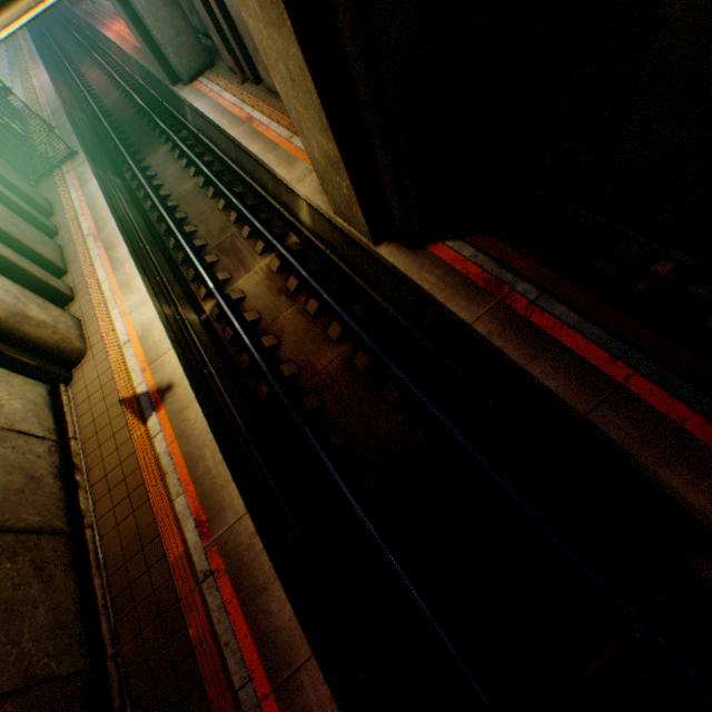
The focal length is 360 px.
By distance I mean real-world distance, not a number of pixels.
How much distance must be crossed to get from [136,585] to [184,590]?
906mm

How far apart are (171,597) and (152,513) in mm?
1351

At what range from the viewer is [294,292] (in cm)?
892

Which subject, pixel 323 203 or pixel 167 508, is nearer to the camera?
pixel 167 508

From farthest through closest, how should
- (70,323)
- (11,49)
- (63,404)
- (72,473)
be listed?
(11,49), (70,323), (63,404), (72,473)

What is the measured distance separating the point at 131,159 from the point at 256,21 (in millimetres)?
14159

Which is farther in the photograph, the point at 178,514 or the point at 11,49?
the point at 11,49

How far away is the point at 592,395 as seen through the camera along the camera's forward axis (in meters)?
4.65

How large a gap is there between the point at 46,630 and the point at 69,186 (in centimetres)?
1488

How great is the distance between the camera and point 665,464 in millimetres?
4090

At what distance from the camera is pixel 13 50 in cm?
3161

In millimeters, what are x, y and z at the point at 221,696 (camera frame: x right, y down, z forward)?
(-1656, 4213, 4398)

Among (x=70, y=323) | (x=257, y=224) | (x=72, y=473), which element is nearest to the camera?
(x=72, y=473)

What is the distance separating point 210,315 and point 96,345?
2654 millimetres

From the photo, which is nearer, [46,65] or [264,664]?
[264,664]

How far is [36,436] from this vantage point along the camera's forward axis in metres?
6.59

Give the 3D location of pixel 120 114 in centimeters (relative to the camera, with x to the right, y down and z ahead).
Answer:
(-1255, -1290, 1898)

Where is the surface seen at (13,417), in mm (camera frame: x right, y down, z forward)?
(-6201, 1119, 6453)

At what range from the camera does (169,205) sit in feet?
41.3

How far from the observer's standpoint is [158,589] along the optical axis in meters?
5.28

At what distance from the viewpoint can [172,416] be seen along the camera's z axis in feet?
22.0

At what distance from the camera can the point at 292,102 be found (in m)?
5.61

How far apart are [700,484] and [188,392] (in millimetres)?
7654
